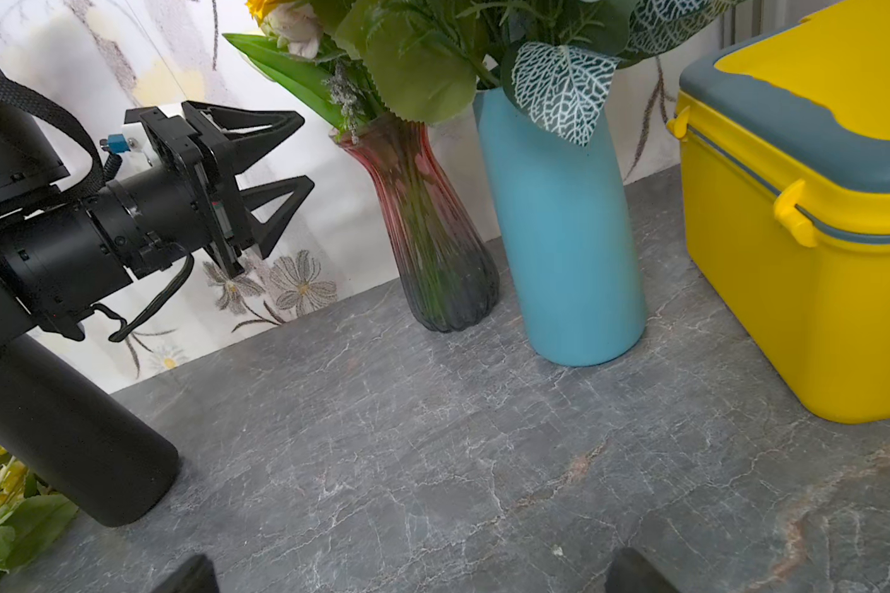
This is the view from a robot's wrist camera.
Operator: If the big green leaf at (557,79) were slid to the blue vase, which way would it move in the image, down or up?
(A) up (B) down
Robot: (B) down
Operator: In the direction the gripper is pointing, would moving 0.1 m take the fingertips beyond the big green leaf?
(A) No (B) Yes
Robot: (A) No
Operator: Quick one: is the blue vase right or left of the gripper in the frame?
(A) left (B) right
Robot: (B) right
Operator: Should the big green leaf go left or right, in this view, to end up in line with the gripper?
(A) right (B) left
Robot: (B) left
